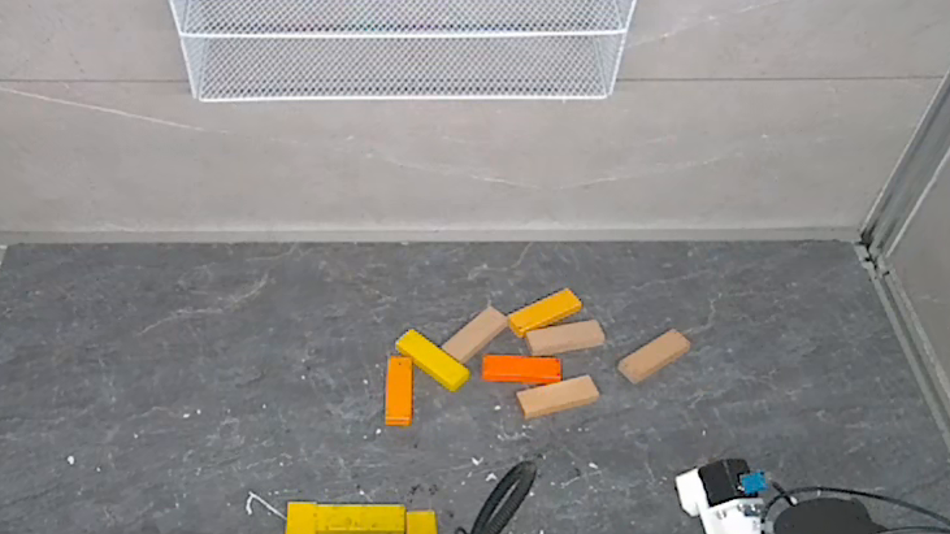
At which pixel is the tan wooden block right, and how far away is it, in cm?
(642, 361), 109.9 cm
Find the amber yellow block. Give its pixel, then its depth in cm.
(563, 303), 115.4 cm
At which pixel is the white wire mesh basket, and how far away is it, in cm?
(257, 26), 89.8 cm
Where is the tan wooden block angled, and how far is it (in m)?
(475, 335), 1.126 m
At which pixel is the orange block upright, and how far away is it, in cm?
(399, 370), 108.4 cm
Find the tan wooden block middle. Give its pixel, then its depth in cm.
(586, 334), 112.8 cm
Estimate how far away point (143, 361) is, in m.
1.109
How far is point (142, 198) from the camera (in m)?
1.225
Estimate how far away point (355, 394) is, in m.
1.085
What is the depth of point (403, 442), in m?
1.040
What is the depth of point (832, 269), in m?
1.210
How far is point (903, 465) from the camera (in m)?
1.028
